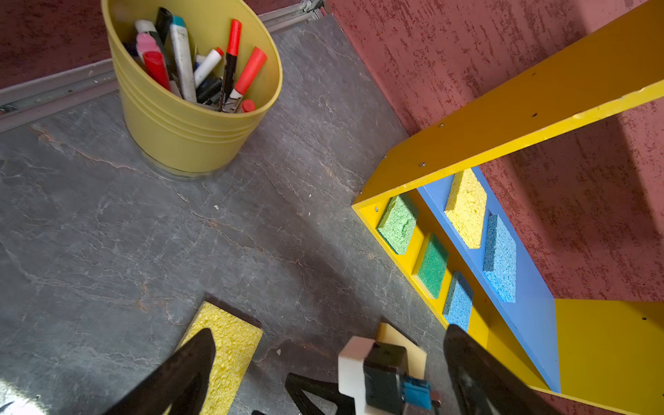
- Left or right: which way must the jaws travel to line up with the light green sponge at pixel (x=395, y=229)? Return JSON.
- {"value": "right"}
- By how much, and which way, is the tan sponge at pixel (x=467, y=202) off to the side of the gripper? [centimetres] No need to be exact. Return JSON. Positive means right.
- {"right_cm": 22}
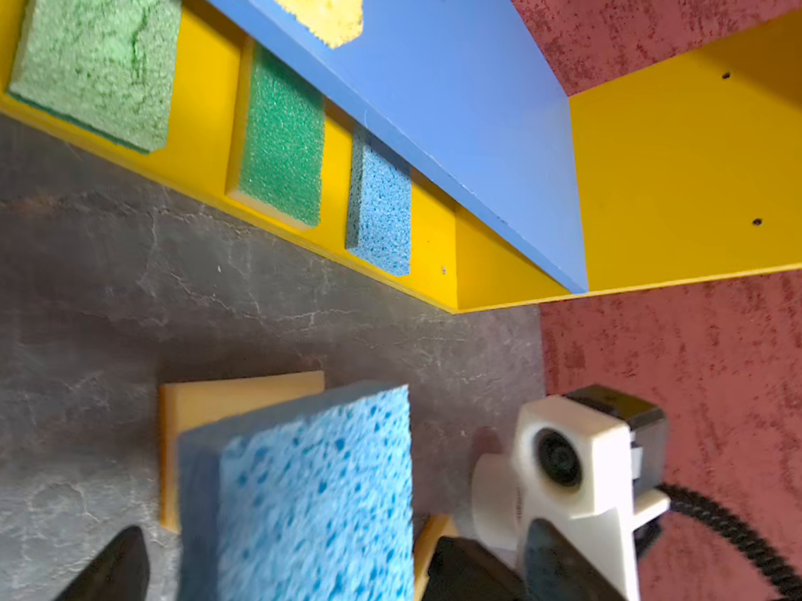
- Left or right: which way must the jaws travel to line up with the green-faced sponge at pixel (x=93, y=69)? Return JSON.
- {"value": "left"}
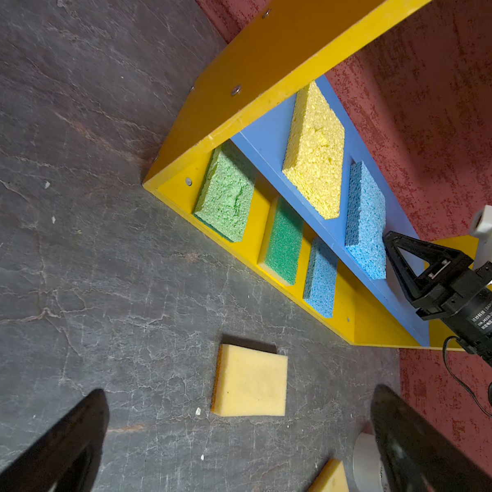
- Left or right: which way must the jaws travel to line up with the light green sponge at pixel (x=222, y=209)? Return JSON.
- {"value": "left"}
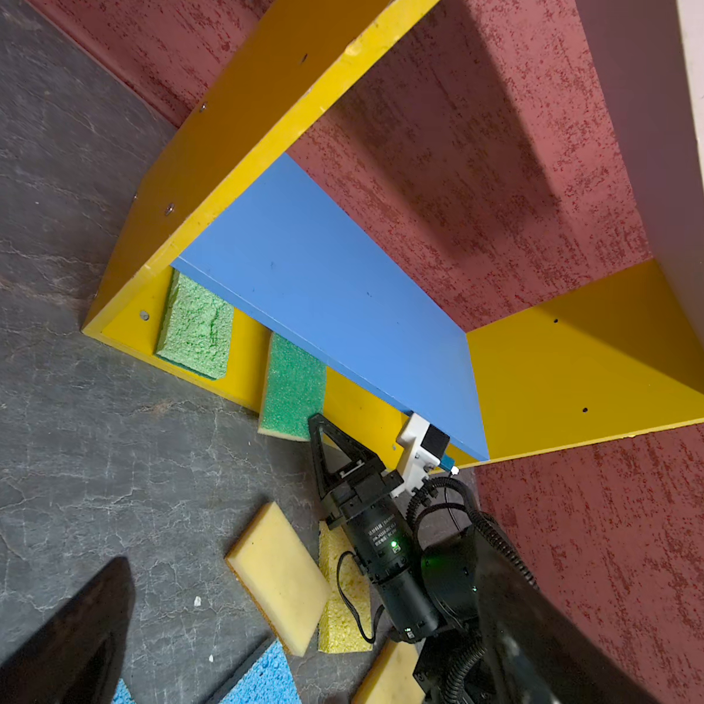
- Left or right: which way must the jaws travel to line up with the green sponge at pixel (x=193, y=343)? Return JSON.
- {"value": "left"}
